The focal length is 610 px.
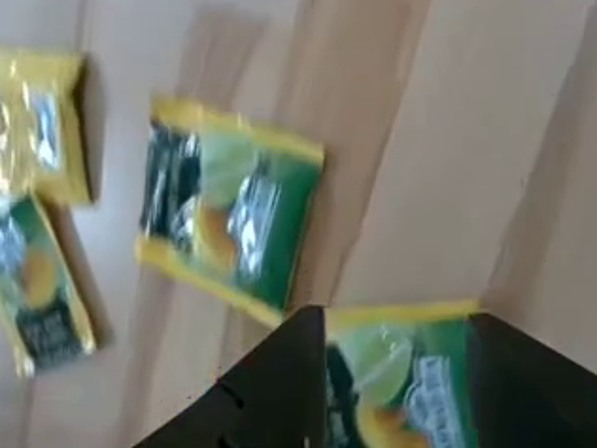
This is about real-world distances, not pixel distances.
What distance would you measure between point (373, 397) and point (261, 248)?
67 mm

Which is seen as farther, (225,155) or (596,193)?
(225,155)

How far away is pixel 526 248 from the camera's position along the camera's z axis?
0.178m

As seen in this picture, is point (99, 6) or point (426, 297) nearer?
point (426, 297)

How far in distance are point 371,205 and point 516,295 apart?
0.055 metres

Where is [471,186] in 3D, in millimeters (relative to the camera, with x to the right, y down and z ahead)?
(53, -12, 184)

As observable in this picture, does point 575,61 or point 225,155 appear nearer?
point 575,61

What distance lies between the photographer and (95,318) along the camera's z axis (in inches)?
11.18

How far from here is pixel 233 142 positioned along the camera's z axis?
0.227 metres

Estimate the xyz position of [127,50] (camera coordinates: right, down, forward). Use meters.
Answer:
(-0.067, -0.069, 0.249)

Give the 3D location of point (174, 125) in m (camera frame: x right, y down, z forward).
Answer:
(-0.047, -0.038, 0.241)

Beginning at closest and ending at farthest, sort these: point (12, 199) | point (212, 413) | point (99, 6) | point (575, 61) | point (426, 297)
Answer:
1. point (212, 413)
2. point (575, 61)
3. point (426, 297)
4. point (99, 6)
5. point (12, 199)

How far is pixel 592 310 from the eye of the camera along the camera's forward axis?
0.171 m

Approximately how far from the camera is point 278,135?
216 millimetres

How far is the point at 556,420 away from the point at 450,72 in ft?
0.441

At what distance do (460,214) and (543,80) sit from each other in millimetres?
46

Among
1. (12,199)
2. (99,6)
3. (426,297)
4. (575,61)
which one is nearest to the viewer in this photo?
(575,61)

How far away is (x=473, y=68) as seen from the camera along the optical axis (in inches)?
7.02

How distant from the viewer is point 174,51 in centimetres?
23.6

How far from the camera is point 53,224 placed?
28.7 cm

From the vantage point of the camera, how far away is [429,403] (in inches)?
7.84

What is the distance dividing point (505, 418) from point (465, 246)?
110 mm

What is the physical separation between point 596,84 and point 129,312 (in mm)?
205
